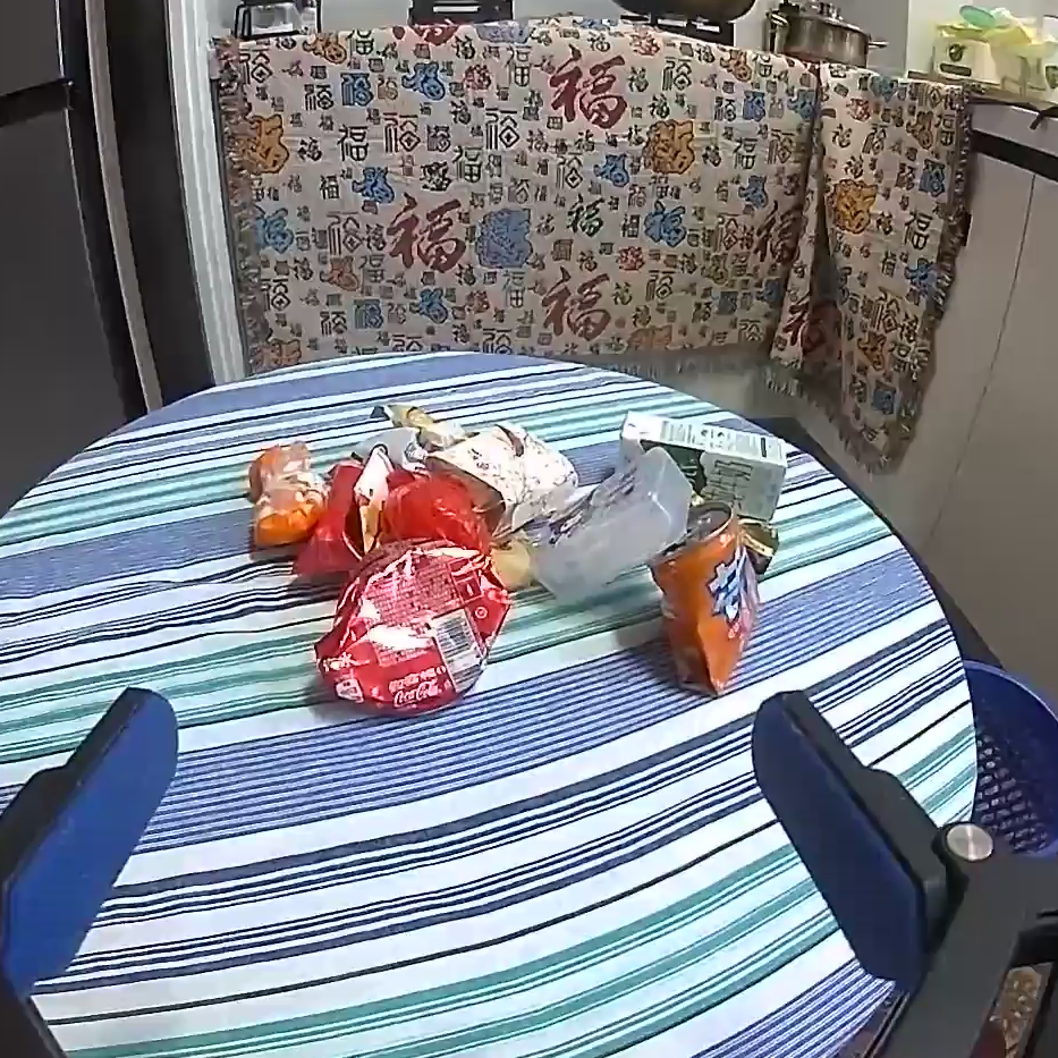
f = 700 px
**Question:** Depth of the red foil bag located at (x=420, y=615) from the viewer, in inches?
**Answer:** Around 13.3 in.

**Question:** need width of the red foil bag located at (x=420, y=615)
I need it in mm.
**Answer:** Around 78 mm.

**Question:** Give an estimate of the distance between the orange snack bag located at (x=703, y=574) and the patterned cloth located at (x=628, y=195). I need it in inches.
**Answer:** Around 34.1 in.

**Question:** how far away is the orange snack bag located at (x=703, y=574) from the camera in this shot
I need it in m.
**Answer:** Around 0.327 m.

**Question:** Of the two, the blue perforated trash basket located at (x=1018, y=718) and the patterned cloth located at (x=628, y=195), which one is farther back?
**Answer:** The patterned cloth.

